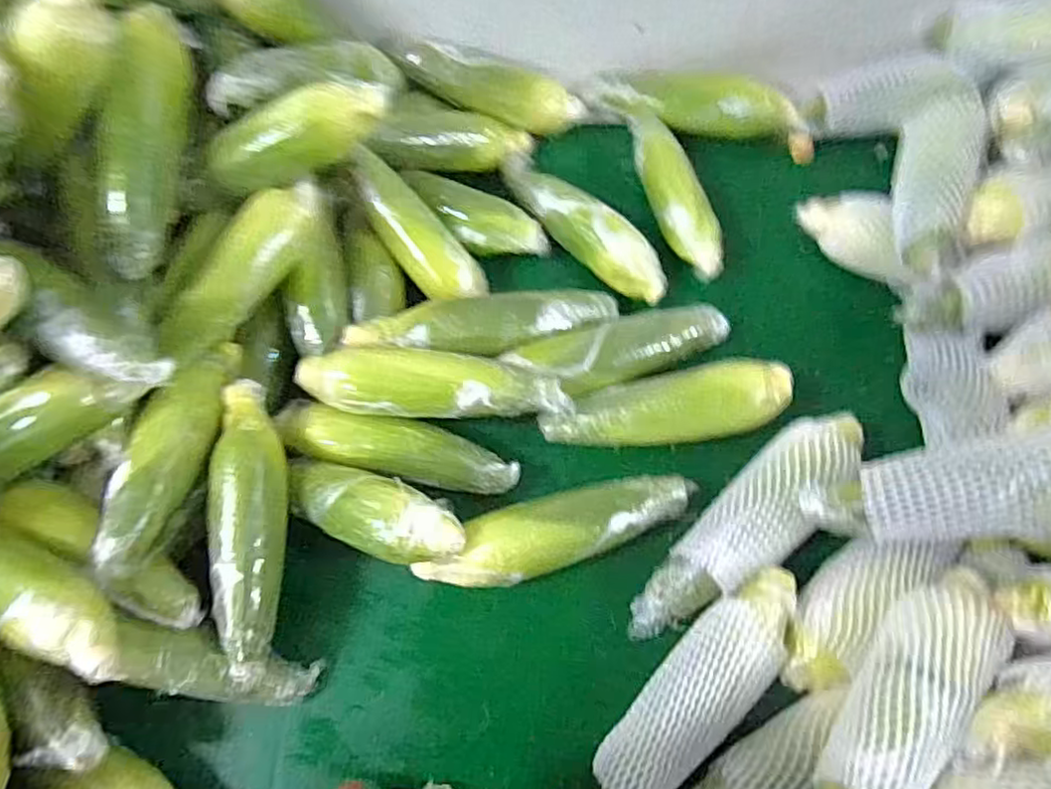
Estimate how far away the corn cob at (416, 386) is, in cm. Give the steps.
Edges: (294, 377), (570, 398)
Actual size ≈ 25.4 cm
Size in pixels = √((570 - 294)² + (398 - 377)²) = 277 px
Focal length ≈ 670 px
Depth = focal length × actual size / size in pixels = 670 × 25.4 / 277 = 61.4 cm
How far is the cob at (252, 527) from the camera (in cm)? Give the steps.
Edges: (241, 380), (241, 673)
Actual size ≈ 25.7 cm
Size in pixels = 673 - 380 = 293 px
Depth = focal length × actual size / size in pixels = 670 × 25.7 / 293 = 58.8 cm
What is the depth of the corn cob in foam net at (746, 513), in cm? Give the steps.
Edges: (852, 414), (634, 640)
Actual size ≈ 27.7 cm
Size in pixels = √((852 - 634)² + (640 - 414)²) = 314 px
Depth = focal length × actual size / size in pixels = 670 × 27.7 / 314 = 59.1 cm
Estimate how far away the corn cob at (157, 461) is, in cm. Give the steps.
Edges: (219, 346), (112, 579)
Actual size ≈ 22.5 cm
Size in pixels = √((219 - 112)² + (579 - 346)²) = 256 px
Depth = focal length × actual size / size in pixels = 670 × 22.5 / 256 = 58.9 cm
